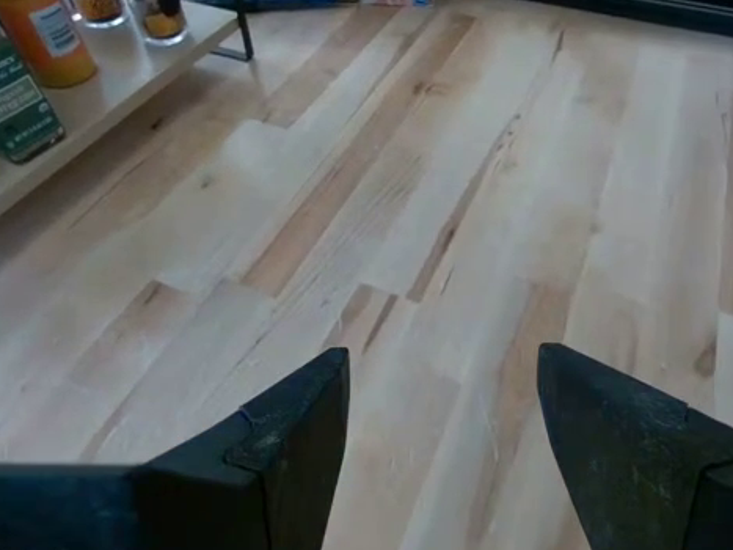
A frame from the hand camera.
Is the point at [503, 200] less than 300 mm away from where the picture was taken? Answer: no
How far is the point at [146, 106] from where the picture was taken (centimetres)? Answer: approximately 48.2 cm
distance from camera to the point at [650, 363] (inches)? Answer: approximately 11.6 in
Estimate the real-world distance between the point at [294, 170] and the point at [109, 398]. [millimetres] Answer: approximately 215 mm
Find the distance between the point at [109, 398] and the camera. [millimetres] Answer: approximately 298 mm
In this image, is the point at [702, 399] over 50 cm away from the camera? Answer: no
